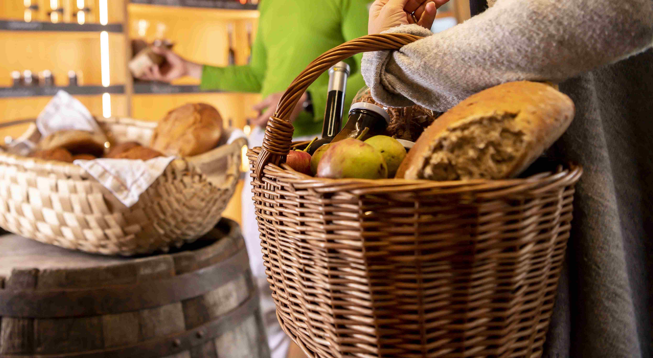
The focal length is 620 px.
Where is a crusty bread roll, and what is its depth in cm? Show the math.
Pixel: (490, 133)
Edges: (395, 176), (573, 102)
Span in the image = √((573 − 395)² + (176 − 102)²) = 193 px
True span ≈ 18.2 cm
Depth = focal length × true span / span in the image = 620 × 18.2 / 193 = 58.5 cm
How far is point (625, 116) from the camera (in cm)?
72.0
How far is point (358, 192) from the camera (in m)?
0.560
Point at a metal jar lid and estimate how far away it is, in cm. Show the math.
Pixel: (371, 108)
Edges: (352, 104), (389, 114)
Span in the image = √((389 − 352)² + (114 − 104)²) = 38 px
True span ≈ 4.8 cm
Depth = focal length × true span / span in the image = 620 × 4.8 / 38 = 78.3 cm
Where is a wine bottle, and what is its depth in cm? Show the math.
Pixel: (333, 105)
Edges: (311, 155), (343, 62)
Span in the image = √((343 − 311)² + (155 − 62)²) = 98 px
True span ≈ 13.7 cm
Depth = focal length × true span / span in the image = 620 × 13.7 / 98 = 86.7 cm
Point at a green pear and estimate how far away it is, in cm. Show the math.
Pixel: (352, 161)
Edges: (320, 160), (385, 163)
Span in the image = √((385 − 320)² + (163 − 160)²) = 65 px
True span ≈ 6.8 cm
Depth = focal length × true span / span in the image = 620 × 6.8 / 65 = 64.9 cm
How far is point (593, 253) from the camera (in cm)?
66.5
